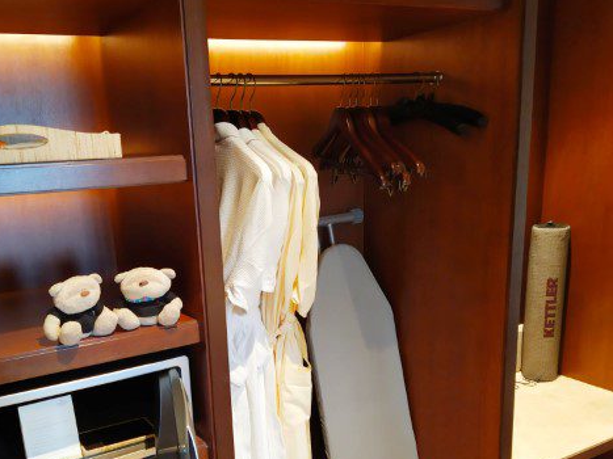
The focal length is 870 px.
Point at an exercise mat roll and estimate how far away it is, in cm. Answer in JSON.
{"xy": [545, 300], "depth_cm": 332.2}
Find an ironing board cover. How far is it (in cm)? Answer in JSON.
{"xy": [361, 396], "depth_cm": 294.4}
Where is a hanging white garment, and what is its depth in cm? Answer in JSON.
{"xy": [251, 371], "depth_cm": 246.1}
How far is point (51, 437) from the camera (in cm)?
209.2
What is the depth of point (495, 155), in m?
2.572
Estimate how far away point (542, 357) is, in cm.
338.2
